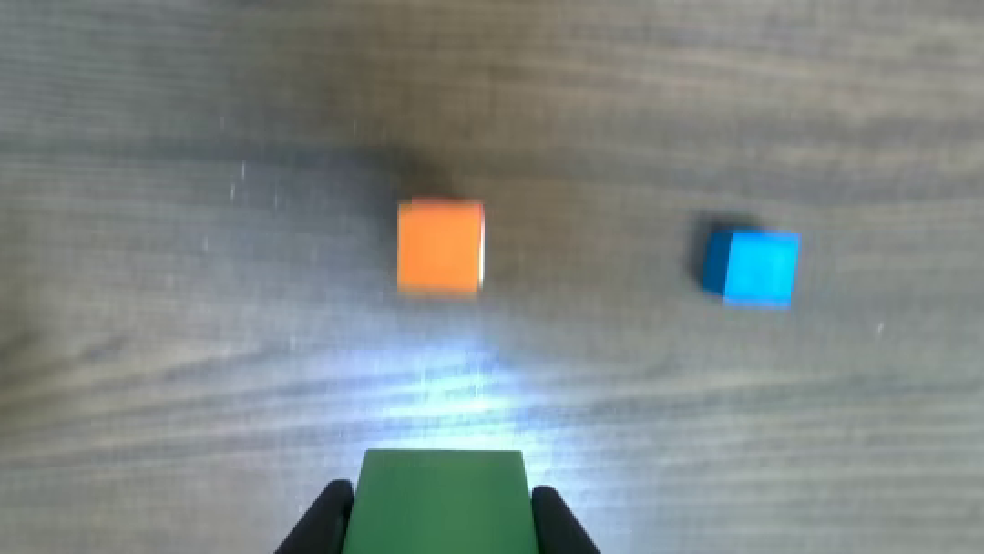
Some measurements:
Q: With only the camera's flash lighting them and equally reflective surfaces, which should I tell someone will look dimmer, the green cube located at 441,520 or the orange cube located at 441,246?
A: the orange cube
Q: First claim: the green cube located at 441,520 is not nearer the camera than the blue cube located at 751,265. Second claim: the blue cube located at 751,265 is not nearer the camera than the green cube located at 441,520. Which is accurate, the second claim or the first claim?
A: the second claim
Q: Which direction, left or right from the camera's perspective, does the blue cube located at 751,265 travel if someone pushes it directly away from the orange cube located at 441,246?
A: right
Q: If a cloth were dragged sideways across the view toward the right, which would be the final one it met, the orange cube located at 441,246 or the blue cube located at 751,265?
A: the blue cube
